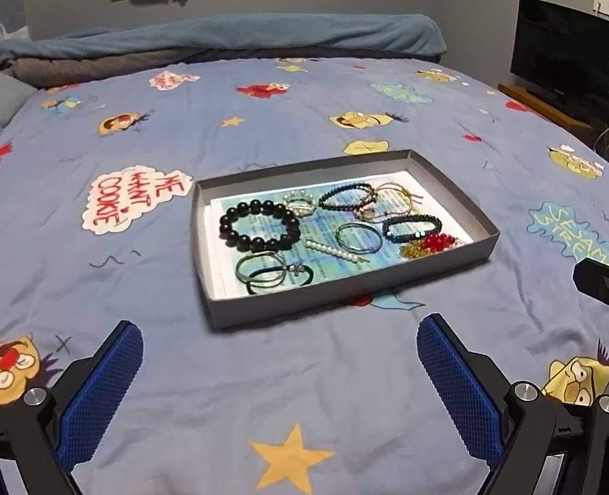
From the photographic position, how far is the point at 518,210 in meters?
0.401

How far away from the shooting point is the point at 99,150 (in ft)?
1.660

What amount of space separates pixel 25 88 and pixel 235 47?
741 mm

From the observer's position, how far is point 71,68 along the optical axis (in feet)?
2.715

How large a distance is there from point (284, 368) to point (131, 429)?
121 mm

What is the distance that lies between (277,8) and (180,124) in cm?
184.5

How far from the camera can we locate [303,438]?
0.203 meters

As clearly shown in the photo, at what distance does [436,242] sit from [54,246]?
1.410 ft

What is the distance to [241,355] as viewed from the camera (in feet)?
0.834

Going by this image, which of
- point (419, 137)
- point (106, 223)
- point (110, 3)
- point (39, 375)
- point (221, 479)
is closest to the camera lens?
point (221, 479)

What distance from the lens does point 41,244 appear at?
321 mm

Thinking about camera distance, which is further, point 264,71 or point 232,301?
point 264,71

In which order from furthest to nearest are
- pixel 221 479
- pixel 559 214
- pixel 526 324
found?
pixel 559 214
pixel 526 324
pixel 221 479

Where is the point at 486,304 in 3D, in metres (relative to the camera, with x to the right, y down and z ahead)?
(0.171, 0.055, 0.288)

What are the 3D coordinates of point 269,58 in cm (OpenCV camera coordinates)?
(-11.4, -64.4, 104.5)

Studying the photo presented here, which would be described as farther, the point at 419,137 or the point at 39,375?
the point at 419,137

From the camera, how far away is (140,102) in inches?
26.73

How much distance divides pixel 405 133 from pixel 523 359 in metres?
0.452

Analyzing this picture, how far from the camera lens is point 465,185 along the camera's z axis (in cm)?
44.5

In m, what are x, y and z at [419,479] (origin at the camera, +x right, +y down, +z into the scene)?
(0.077, 0.152, 0.177)

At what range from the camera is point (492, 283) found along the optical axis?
309mm

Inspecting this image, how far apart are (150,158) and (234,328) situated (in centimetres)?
34.6

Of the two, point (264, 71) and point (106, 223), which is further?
point (264, 71)
